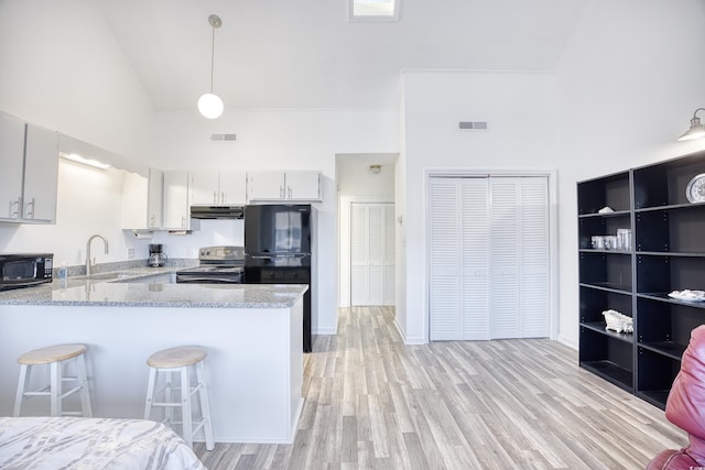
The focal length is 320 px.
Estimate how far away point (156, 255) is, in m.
4.49
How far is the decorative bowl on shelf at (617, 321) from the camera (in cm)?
294.5
